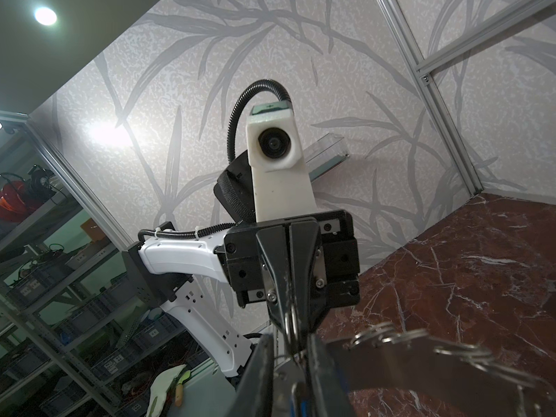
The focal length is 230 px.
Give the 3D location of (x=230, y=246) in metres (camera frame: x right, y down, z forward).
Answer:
(-0.036, 0.027, 0.180)

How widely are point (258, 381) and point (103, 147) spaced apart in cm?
86.6

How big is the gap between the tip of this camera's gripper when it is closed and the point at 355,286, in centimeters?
10.1

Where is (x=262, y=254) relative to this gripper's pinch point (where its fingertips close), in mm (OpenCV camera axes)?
(-13, -23, 61)

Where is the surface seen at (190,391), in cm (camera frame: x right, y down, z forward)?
(-28.9, 56.6, 78.5)

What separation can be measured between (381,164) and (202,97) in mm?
581

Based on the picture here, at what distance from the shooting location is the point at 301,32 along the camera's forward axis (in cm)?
67.2

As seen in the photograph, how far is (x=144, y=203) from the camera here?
2.498 ft

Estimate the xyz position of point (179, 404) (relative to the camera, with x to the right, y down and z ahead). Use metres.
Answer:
(-0.309, 0.578, 0.747)

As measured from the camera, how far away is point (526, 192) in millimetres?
593

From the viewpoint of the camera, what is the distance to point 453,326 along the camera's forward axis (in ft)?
1.40

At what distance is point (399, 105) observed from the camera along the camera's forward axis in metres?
0.71

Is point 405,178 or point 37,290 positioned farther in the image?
point 37,290

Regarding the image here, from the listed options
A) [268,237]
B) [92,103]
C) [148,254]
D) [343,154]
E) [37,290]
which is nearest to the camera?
[268,237]

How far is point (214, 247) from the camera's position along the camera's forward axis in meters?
0.34

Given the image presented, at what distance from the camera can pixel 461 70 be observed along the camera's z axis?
0.57 m

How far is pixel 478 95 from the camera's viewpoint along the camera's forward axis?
56.3cm

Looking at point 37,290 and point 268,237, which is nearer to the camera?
point 268,237

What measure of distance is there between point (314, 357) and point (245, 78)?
0.74 m

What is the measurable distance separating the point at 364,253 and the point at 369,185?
221 mm

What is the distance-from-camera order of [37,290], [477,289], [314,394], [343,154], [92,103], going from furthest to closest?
[37,290] > [92,103] > [343,154] > [477,289] > [314,394]

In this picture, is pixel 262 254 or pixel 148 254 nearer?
pixel 262 254

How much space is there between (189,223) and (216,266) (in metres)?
0.50

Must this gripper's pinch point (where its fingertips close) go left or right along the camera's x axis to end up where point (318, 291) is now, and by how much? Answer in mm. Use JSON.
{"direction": "right", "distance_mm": 25}

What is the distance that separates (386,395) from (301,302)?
1.431 feet

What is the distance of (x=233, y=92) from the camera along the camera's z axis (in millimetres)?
702

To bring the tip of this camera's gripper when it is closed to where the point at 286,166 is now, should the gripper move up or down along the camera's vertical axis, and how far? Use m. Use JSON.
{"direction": "up", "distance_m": 0.079}
